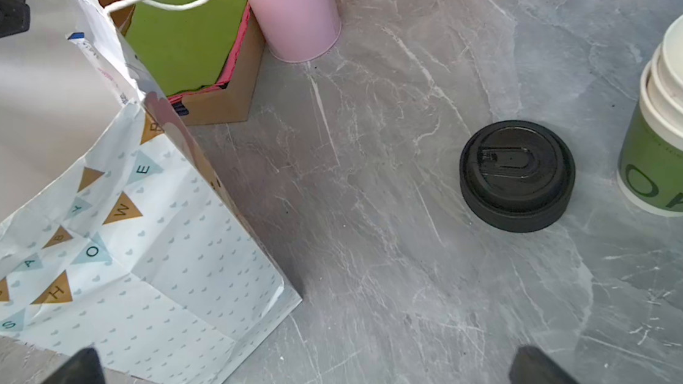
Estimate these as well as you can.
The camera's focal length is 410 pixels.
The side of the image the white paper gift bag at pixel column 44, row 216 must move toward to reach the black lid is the right.
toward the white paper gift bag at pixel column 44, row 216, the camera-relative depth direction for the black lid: closer
